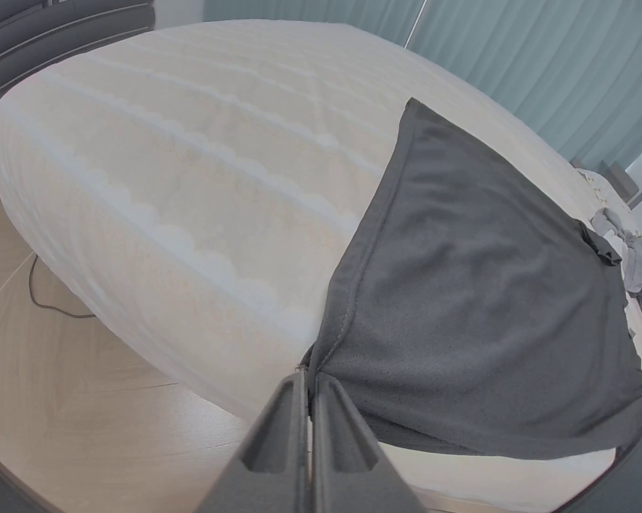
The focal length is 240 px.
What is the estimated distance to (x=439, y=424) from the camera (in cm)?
10.5

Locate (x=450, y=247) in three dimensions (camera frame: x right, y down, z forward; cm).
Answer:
(9.3, -0.6, 16.2)

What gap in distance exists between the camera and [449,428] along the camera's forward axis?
0.105 m

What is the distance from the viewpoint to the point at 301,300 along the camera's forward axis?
124mm

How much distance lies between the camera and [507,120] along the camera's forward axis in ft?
2.161

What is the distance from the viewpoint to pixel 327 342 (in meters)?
0.107

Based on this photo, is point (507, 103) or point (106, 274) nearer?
point (106, 274)

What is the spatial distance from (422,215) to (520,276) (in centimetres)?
10.2

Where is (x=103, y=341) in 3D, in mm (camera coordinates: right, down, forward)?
(-460, 183, 381)

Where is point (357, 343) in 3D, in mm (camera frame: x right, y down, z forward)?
(18, 42, 112)

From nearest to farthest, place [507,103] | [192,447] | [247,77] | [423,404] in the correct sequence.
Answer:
[423,404] → [247,77] → [192,447] → [507,103]

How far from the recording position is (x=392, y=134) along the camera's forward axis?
25.5 centimetres

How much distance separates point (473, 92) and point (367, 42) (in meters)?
0.435

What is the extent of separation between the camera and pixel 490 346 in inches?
5.11

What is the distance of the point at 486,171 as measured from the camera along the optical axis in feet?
0.820

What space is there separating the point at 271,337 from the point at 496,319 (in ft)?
0.480

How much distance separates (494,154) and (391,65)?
39.9 cm

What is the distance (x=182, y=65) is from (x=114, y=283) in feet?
0.988

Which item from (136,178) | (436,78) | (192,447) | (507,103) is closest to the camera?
(136,178)

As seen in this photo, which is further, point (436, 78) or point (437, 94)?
point (436, 78)

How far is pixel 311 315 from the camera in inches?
4.78

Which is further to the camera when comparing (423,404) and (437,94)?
(437,94)

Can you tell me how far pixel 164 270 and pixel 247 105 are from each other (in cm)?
18.7
